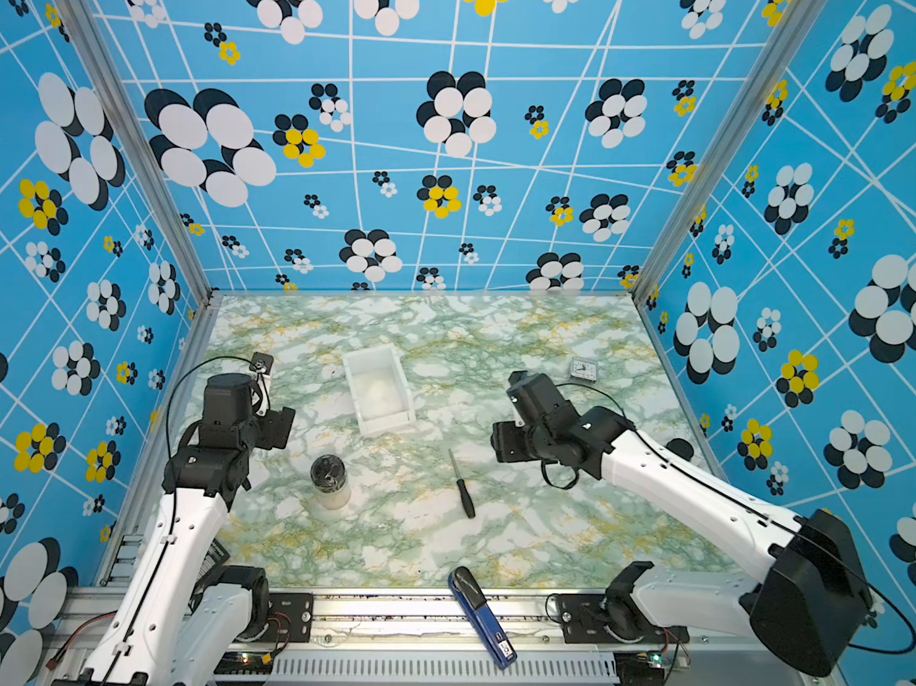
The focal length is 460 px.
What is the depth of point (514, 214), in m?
1.08
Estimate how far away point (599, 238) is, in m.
1.13
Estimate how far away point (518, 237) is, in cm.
113.5
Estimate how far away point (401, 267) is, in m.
1.21
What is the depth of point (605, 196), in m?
1.04
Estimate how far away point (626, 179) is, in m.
1.00
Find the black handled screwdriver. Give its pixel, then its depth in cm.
(459, 481), 89.4 cm
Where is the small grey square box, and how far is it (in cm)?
(586, 369), 104.2 cm
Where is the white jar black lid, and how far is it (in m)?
(328, 474), 0.798 m
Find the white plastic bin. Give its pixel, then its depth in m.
(381, 394), 1.028 m
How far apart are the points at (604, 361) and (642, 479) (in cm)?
61.3
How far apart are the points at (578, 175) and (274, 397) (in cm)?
83.6
